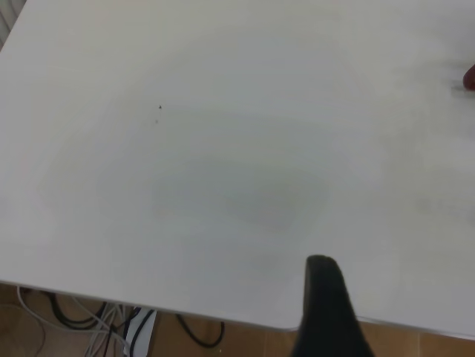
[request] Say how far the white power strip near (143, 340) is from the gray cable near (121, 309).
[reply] About 150 mm.
